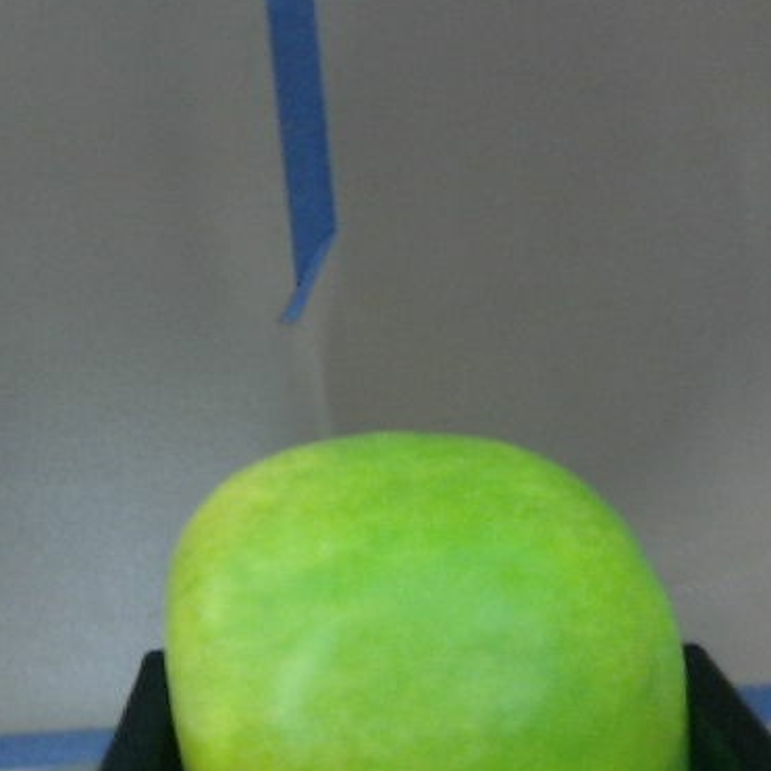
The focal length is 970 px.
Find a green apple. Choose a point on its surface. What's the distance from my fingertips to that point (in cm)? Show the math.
Where the fingertips would meet: at (422, 686), depth ≈ 16.0 cm
Green apple: at (429, 653), depth ≈ 16.0 cm
Forward = object depth - fingertip depth = 16.0 - 16.0 = 0.0 cm
Right of the fingertips ≈ 0.1 cm
Down from the fingertips ≈ -0.6 cm
Distance = √(forward² + right² + down²) = √(0.0² + 0.1² + (-0.6)²) = 0.6 cm
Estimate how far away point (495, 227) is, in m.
0.241
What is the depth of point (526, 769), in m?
0.150
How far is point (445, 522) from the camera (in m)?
0.176
